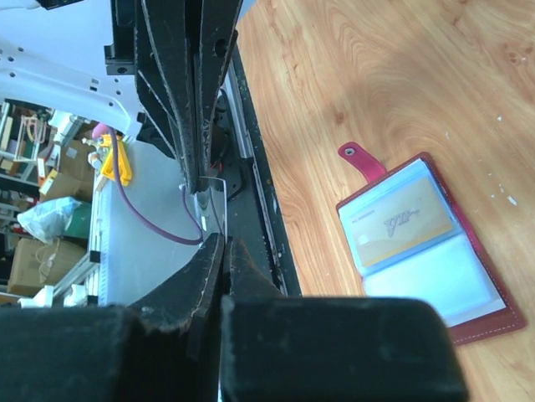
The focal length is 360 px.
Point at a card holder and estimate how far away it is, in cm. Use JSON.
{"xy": [420, 255], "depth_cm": 29.7}
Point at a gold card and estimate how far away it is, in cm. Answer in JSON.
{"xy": [405, 218], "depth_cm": 31.6}
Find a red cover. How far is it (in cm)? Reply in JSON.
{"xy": [503, 322], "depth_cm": 24.8}
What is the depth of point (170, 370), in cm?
5.3
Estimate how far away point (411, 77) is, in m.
0.36
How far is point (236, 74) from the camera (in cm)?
62.1
